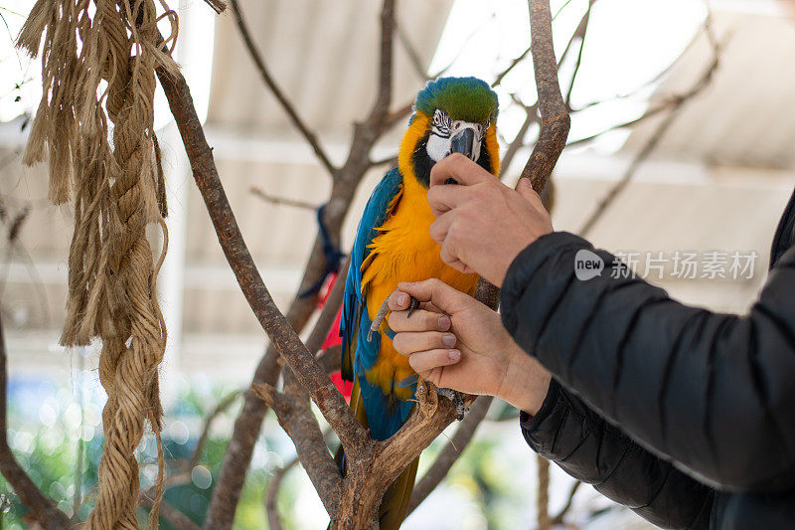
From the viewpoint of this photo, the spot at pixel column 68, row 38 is seventy-nine centimetres away.
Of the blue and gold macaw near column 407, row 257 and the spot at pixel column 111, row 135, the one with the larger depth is the blue and gold macaw near column 407, row 257.
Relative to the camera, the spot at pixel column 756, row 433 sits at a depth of sixty-one centimetres.
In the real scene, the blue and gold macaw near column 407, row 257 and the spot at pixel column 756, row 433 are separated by fifty centimetres, point to point.
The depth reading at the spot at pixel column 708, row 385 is sixty-two centimetres.
